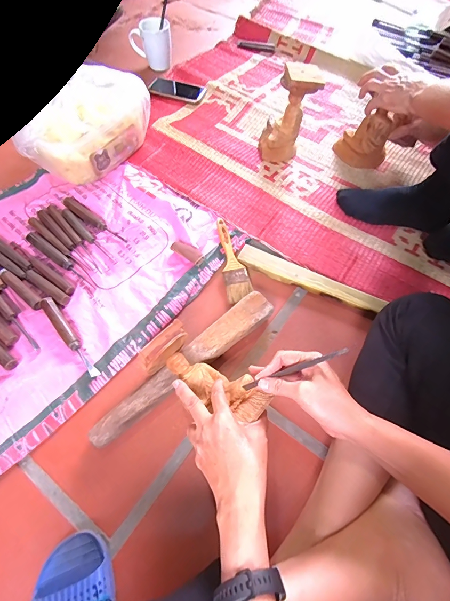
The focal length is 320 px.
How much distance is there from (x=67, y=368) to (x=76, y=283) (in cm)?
15.8

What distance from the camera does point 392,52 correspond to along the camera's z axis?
34.80 inches

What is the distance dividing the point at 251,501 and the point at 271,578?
0.058 m

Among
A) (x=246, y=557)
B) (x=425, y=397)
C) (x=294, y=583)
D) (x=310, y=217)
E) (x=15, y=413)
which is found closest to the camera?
(x=246, y=557)

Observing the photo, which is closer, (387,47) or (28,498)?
(28,498)

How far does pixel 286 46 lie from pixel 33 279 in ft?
3.282

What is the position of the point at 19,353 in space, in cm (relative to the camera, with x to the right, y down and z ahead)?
(-33.2, 8.5, 52.0)

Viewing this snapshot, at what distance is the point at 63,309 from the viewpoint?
1.823 feet

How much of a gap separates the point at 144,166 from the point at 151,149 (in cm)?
6.4

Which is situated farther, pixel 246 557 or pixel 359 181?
pixel 359 181

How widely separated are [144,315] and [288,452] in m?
0.315

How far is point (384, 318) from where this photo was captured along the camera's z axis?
0.436 meters

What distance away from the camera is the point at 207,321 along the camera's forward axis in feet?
1.844

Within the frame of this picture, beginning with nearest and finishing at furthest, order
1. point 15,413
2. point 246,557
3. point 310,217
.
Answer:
point 246,557
point 15,413
point 310,217

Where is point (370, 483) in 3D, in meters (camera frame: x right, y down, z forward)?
(0.166, 0.209, 0.366)

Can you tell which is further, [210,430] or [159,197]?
[159,197]

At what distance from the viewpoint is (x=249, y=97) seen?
0.892 metres

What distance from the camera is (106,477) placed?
439 millimetres

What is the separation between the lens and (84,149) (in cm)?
66.3

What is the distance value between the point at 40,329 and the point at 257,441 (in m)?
0.407

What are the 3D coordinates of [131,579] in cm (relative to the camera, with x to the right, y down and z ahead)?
(-11.2, 33.2, 38.2)

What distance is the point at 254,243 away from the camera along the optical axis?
0.638 m

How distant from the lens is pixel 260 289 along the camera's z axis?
1.929 feet
